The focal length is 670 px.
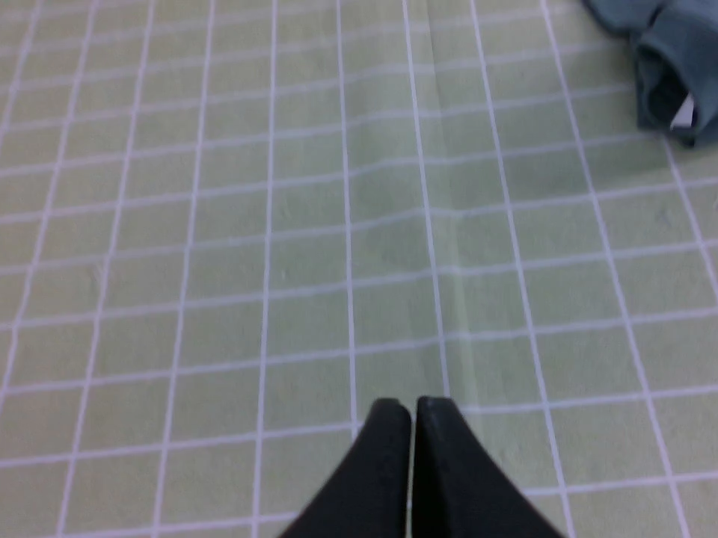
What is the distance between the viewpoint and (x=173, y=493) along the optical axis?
0.331 metres

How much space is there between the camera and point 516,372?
332 mm

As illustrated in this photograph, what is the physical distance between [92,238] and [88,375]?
92 millimetres

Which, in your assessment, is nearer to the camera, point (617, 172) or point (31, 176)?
point (617, 172)

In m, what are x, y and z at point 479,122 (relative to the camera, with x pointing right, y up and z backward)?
(0.075, 0.092, -0.419)

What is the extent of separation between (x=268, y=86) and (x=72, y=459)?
263 mm

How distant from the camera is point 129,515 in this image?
0.328 m

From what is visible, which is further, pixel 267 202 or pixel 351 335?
pixel 267 202

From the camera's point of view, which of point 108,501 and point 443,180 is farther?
point 443,180

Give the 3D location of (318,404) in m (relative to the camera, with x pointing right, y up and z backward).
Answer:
(-0.020, -0.069, -0.341)

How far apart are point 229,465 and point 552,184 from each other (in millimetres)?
233

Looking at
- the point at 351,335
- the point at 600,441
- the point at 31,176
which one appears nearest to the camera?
the point at 600,441

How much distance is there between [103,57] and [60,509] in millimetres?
324

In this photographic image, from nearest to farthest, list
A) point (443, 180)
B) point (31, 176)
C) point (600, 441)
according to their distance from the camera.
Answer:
1. point (600, 441)
2. point (443, 180)
3. point (31, 176)

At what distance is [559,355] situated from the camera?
333 mm

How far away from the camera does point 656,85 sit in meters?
0.371

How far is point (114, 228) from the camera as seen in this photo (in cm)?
42.4

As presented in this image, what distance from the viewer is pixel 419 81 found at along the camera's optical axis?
44.5cm

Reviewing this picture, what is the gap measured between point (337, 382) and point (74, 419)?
0.139 m

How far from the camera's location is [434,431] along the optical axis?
3.92 inches

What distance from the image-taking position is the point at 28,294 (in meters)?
0.408

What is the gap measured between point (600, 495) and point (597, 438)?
0.085ft

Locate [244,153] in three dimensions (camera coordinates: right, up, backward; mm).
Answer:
(-73, 74, -438)
